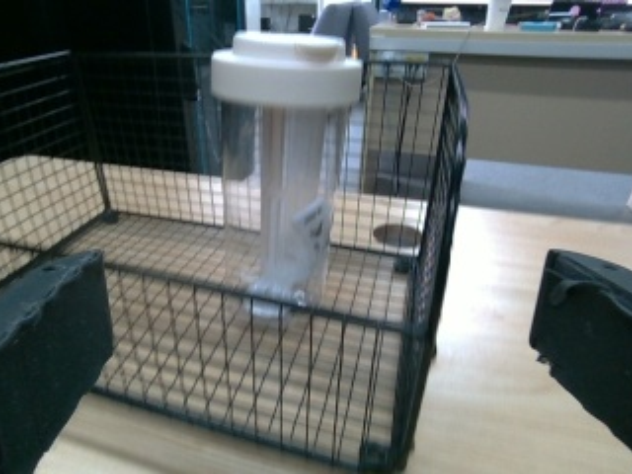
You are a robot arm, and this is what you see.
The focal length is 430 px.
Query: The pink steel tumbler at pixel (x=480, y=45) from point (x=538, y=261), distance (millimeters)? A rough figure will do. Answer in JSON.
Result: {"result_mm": null}
Query: is the camera less than 530 millimeters away from the tumbler
Answer in JSON.
Result: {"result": true}
Query: Point (x=518, y=155) or point (x=553, y=174): which one is nearer the camera? Answer in JSON.
Result: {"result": "point (x=518, y=155)"}
Query: quick q: point (x=143, y=44) under 800 millimeters from the cam? Answer in JSON.
Result: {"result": false}
